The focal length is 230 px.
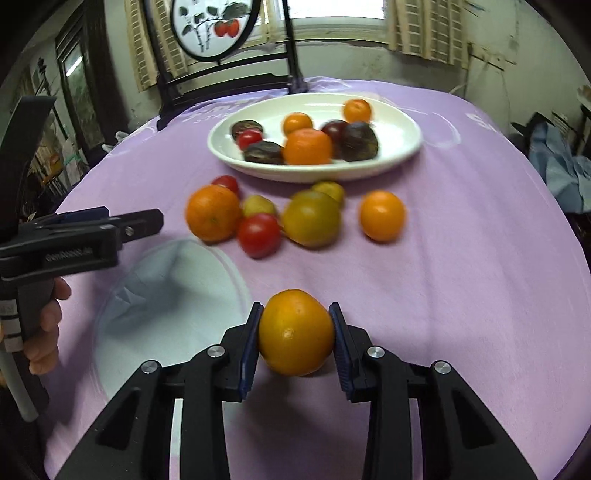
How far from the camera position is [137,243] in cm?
18.9

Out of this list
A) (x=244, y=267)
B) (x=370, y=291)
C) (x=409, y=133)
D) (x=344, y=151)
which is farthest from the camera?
(x=409, y=133)

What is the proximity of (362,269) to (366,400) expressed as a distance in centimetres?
9.5

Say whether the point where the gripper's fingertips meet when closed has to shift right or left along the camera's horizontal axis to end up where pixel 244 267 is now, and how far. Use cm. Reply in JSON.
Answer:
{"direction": "left", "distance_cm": 3.8}

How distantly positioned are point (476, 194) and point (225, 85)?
52.9cm

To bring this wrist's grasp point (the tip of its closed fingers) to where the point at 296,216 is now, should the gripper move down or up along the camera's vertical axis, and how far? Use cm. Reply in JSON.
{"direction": "up", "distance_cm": 5.9}

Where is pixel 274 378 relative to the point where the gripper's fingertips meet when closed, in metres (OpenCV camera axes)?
(-0.014, 0.033, -0.018)

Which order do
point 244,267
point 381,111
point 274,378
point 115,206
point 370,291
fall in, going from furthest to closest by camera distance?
point 381,111 > point 115,206 > point 244,267 > point 370,291 > point 274,378

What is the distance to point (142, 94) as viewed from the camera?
0.94 meters

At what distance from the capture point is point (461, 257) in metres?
0.14

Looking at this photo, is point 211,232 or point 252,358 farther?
point 211,232

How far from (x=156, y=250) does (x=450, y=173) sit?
303mm

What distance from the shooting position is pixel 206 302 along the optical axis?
14.4 cm

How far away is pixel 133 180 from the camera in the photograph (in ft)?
0.90

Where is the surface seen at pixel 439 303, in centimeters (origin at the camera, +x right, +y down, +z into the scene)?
(9.1, 3.3, 12.3)

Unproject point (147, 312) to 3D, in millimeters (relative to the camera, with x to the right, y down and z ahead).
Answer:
(-114, 46, 142)

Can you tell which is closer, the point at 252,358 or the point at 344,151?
the point at 252,358

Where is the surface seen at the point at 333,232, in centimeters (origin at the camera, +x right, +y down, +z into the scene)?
(2.4, -1.2, 14.9)

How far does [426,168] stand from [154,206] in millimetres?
302

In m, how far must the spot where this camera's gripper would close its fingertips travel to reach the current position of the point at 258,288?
0.03

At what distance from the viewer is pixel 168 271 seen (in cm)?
16.4

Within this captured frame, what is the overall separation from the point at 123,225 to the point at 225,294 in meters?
0.08

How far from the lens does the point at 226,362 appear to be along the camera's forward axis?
2.85 inches

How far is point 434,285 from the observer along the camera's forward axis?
13.0 cm

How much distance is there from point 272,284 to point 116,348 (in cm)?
13.7

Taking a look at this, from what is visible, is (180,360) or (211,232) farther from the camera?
(211,232)

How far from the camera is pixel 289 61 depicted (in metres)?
0.33
